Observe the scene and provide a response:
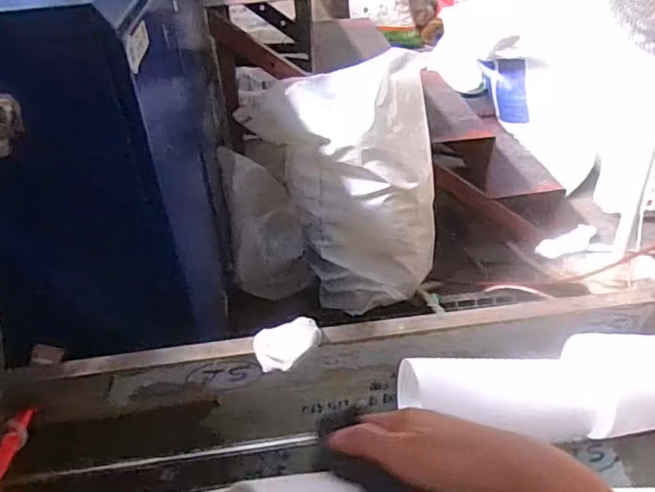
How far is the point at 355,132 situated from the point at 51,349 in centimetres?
69.9

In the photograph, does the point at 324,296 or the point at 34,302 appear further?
the point at 324,296

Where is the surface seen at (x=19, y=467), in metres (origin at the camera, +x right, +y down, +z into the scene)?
(-0.368, 0.265, 0.701)

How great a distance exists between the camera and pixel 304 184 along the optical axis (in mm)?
1242

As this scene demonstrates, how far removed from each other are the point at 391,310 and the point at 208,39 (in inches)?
32.41

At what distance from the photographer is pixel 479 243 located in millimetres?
1698

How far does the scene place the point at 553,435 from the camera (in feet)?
2.290

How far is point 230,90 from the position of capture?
5.263ft

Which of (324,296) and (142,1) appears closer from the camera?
(142,1)

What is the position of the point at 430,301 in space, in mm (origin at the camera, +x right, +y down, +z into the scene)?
(243, 129, 1331)

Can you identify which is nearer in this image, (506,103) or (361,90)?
(361,90)

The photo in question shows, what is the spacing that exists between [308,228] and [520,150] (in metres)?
0.886

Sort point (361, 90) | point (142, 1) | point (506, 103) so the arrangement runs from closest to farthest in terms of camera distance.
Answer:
point (142, 1) → point (361, 90) → point (506, 103)

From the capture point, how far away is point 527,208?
163.8 centimetres

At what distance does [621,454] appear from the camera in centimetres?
92.0

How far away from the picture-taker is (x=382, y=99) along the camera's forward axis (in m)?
1.194

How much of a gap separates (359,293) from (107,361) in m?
0.660

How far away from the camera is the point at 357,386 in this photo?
0.852 metres

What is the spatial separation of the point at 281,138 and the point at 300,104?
0.305ft

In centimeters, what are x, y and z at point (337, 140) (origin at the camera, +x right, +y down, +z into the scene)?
(2.3, -22.3, 119.9)

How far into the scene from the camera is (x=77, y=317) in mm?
842

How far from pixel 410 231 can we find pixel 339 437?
962 millimetres

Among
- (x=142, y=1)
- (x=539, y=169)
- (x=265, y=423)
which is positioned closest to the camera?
(x=142, y=1)
